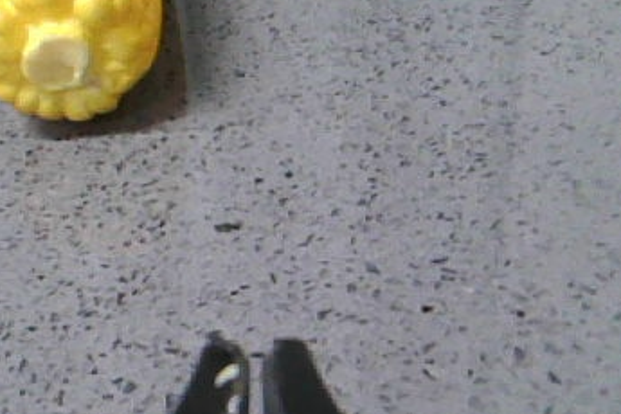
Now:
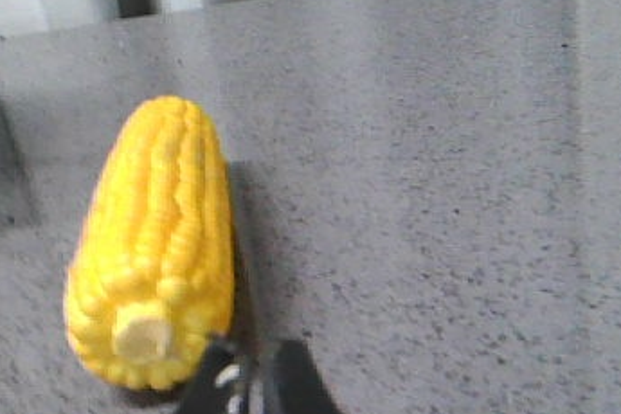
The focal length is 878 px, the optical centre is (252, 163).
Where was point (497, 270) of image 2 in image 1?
[447, 18]
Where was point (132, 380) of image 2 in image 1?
[45, 109]
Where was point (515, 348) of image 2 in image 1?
[460, 90]
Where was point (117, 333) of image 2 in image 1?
[28, 54]
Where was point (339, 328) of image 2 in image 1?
[274, 69]
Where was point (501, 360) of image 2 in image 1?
[443, 102]
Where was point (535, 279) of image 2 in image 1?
[486, 26]
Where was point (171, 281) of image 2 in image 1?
out of view
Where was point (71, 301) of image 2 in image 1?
out of view
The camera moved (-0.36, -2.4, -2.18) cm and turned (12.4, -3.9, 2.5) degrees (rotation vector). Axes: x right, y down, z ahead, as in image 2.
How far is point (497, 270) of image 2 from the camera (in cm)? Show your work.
Match in image 1: (447, 18)
Lens distortion: small
With the camera's turn undone = (447, 18) rotated by (-12.4, 3.9, -2.5) degrees = (506, 199)
Parallax in y = 199 - 270 = -71 px
Pixels from centre = 199 - 163 = 36 px
Depth = (focal length · move down - pixels from centre · move ahead) / parallax = (878 · (-2.4) - 36 · (-2.18)) / (-71) = (-2107.2 - (-78.48)) / (-71) = -2028.72 / (-71) = 28.6 cm
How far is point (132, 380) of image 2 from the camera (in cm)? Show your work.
Match in image 1: (45, 109)
Lens distortion: small
With the camera's turn undone = (45, 109) rotated by (-12.4, 3.9, -2.5) degrees = (107, 307)
Parallax in y = 307 - 380 = -73 px
Pixels from centre = 307 - 163 = 144 px
Depth = (focal length · move down - pixels from centre · move ahead) / parallax = (878 · (-2.4) - 144 · (-2.18)) / (-73) = (-2107.2 - (-313.92)) / (-73) = -1793.28 / (-73) = 24.6 cm
